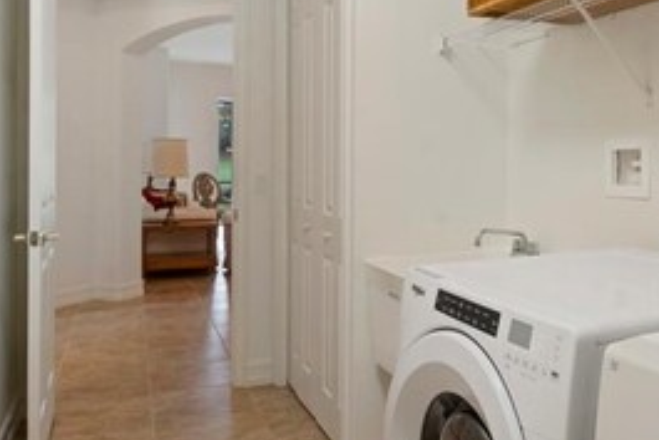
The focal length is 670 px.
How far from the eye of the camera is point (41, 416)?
8.43ft

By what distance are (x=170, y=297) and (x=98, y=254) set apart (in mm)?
651

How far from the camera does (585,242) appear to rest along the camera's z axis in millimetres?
1952

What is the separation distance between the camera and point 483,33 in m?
2.28

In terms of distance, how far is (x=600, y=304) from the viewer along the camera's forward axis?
1.00 m

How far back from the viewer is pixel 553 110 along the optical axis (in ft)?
6.95

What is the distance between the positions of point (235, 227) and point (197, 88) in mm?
6678

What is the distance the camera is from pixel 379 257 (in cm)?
230

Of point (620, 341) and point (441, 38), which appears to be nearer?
point (620, 341)

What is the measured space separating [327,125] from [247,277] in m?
1.11

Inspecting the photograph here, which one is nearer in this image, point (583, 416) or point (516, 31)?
point (583, 416)

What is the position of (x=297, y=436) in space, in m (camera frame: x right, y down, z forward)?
(-0.10, 0.90, 2.89)

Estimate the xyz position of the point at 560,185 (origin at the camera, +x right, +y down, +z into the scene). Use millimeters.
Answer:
(759, -114, 2080)

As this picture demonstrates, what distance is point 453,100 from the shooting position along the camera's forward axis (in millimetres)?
2360

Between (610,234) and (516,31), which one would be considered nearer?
(610,234)

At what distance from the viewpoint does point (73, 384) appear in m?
3.77

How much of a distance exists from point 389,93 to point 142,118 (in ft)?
13.6

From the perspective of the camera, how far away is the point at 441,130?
2350 millimetres

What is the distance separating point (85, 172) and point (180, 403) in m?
2.94

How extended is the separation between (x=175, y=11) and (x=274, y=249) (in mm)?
2967

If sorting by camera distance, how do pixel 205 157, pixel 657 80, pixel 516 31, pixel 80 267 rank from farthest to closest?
pixel 205 157 > pixel 80 267 > pixel 516 31 > pixel 657 80

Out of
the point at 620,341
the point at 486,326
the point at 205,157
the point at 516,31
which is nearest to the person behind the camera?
the point at 620,341

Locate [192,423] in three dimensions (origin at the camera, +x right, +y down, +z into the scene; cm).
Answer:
(-55, 88, 312)
